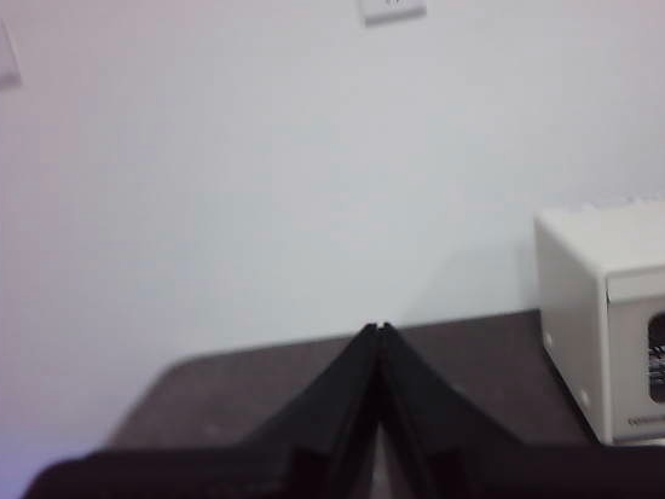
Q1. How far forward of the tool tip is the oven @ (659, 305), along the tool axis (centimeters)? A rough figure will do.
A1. 30

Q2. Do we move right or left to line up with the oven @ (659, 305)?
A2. right

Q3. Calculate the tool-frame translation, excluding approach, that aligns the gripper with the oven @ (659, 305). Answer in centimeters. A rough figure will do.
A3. right 23, down 15

